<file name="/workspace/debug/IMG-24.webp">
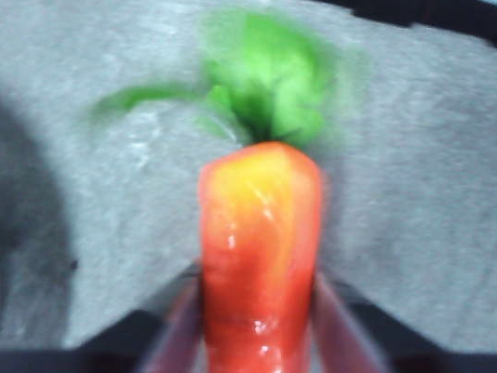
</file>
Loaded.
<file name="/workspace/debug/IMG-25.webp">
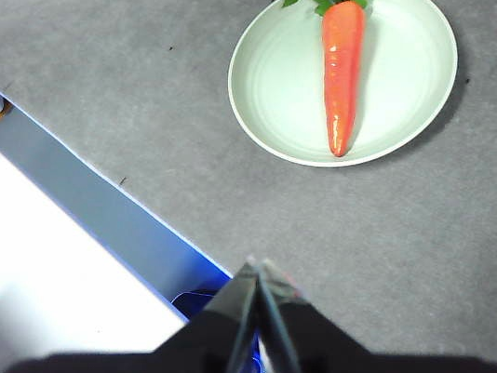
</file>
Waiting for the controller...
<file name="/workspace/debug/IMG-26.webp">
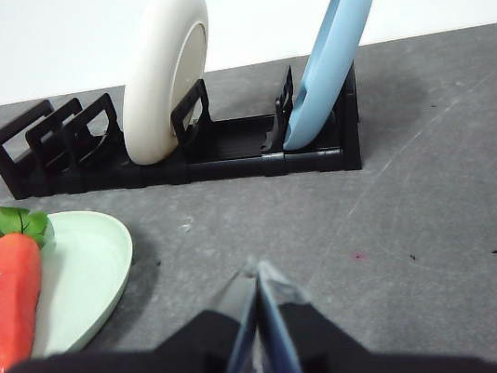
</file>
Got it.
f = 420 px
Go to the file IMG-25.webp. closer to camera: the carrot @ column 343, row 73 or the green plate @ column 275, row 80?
The carrot is nearer the lens.
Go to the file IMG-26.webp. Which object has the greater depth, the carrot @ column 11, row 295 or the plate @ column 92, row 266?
The plate is the more distant one.
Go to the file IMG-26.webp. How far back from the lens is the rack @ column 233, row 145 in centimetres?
Roughly 49.0 centimeters.
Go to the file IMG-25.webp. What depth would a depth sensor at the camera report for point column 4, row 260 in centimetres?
About 41.9 centimeters.
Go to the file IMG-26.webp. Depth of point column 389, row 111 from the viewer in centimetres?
Looks like 48.4 centimeters.
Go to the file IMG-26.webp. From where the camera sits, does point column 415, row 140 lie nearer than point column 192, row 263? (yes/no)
no
